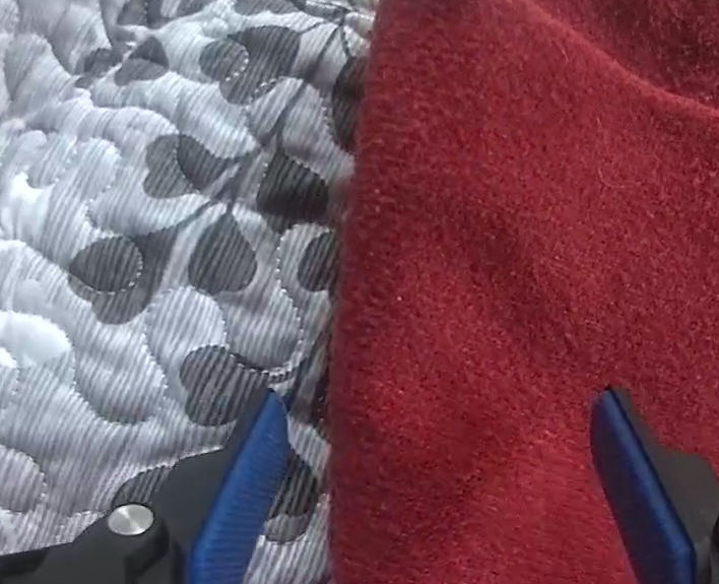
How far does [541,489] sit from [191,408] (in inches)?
3.45

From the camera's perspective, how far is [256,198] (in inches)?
6.74

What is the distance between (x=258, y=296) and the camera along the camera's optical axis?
0.543ft

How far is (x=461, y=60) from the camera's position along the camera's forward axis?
0.142 metres

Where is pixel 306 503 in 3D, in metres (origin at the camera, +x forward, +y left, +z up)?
(0.155, 0.015, -0.055)

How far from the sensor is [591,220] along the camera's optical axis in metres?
0.137

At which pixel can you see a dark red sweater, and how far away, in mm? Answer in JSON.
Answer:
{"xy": [691, 271], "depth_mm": 133}

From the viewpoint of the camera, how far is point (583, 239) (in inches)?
5.36

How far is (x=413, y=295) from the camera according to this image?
5.33 inches

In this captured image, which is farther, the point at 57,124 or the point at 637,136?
the point at 57,124

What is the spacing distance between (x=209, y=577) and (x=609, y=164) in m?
0.124

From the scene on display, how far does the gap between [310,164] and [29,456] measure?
113 mm

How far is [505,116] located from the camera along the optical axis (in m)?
0.140

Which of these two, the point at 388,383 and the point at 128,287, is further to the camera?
the point at 128,287

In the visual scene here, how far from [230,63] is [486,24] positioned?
0.254ft

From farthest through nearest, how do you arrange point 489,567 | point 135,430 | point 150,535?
point 135,430 > point 489,567 > point 150,535

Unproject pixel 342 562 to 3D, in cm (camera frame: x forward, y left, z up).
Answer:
(12.8, 0.5, -5.9)

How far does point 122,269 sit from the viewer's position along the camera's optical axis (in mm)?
162
